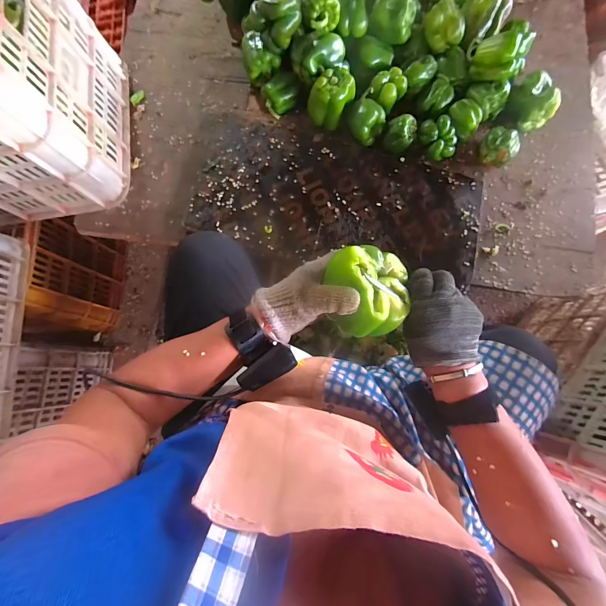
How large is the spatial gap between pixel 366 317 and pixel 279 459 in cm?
17.4

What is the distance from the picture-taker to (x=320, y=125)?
0.618 metres

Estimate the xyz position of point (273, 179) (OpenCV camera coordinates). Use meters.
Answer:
(-0.057, -0.238, 0.598)

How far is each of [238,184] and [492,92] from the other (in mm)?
499

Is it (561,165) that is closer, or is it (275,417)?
(275,417)

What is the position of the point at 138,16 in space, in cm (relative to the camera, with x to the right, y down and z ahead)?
(-36.6, -64.0, 68.9)

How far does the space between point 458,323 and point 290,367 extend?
196mm

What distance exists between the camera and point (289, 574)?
0.584ft

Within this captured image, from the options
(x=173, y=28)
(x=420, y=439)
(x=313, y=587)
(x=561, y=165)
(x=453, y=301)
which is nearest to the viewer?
(x=313, y=587)

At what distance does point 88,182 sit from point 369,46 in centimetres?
58.0

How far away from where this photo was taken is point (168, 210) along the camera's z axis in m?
0.609

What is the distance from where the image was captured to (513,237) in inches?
23.36

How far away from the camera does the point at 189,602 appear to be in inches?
5.04

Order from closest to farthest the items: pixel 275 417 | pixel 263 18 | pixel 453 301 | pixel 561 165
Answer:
pixel 275 417
pixel 453 301
pixel 263 18
pixel 561 165

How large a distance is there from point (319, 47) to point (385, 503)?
2.254ft

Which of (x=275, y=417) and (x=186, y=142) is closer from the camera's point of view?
(x=275, y=417)

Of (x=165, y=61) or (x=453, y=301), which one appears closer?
(x=453, y=301)

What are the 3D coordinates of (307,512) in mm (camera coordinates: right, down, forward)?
(3, 111, 165)

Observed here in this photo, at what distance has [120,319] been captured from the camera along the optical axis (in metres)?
0.891

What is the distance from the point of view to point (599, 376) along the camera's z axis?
0.547 meters

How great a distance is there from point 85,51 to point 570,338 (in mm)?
1100

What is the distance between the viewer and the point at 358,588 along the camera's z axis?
189mm

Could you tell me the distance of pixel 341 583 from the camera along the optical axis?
0.618 ft
